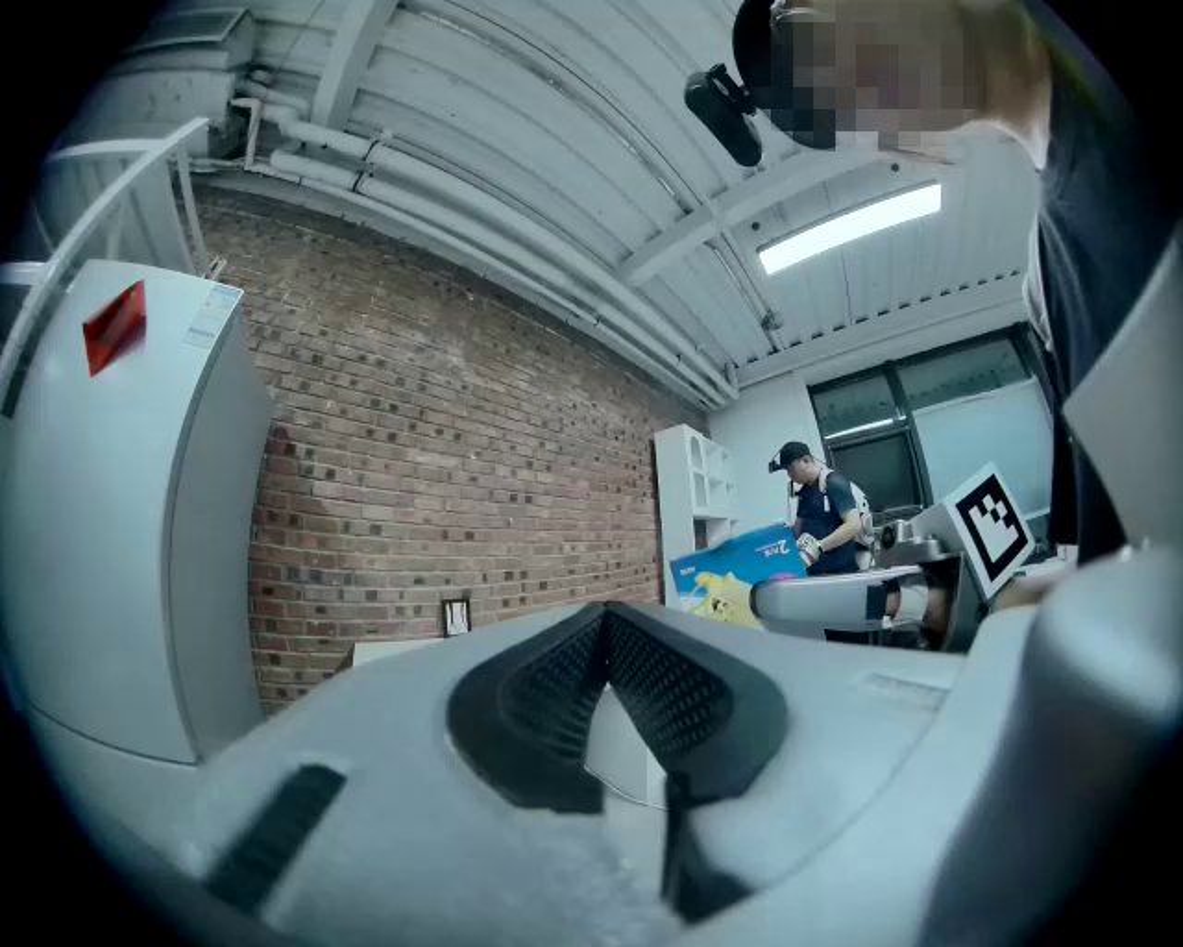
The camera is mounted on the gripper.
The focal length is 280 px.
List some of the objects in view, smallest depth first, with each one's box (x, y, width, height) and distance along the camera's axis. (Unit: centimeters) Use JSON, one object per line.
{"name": "yellow plush toy", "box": [689, 572, 74, 57], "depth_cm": 16.6}
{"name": "blue box", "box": [671, 523, 135, 106], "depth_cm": 17.1}
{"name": "white shelf", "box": [654, 425, 82, 180], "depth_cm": 195.6}

